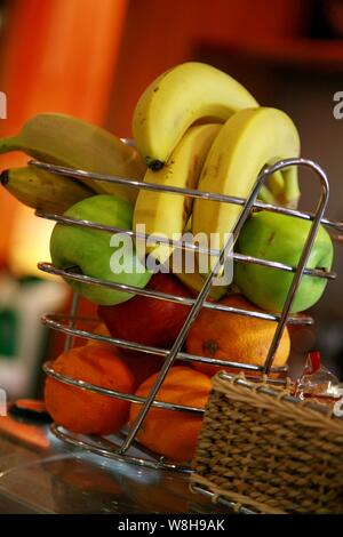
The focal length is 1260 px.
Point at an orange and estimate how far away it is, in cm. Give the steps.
Position in the image: (234, 337)
Opposite edges: (189, 334), (289, 341)
Apparent span = sqrt((289 - 189)^2 + (341 - 334)^2) = 100 px
True span ≈ 7.6 cm
Depth = focal length * true span / apparent span = 1260 * 7.6 / 100 = 95.8 cm
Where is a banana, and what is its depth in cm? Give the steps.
Position in the image: (244, 166)
Opposite edges: (194, 233), (280, 111)
Apparent span = sqrt((280 - 194)^2 + (233 - 111)^2) = 149 px
True span ≈ 11.2 cm
Depth = focal length * true span / apparent span = 1260 * 11.2 / 149 = 94.7 cm
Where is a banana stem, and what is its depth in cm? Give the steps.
Position in the image: (290, 187)
Opposite edges: (290, 168), (292, 208)
Apparent span = sqrt((292 - 290)^2 + (208 - 168)^2) = 40 px
True span ≈ 3.3 cm
Depth = focal length * true span / apparent span = 1260 * 3.3 / 40 = 104.0 cm
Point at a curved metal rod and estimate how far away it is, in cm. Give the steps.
Position in the image: (202, 298)
Opposite edges: (122, 451), (280, 161)
Apparent span = sqrt((280 - 122)^2 + (451 - 161)^2) = 330 px
True span ≈ 23.5 cm
Depth = focal length * true span / apparent span = 1260 * 23.5 / 330 = 89.7 cm
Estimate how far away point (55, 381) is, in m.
0.978
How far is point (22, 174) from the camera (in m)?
1.002
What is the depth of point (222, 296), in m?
0.967
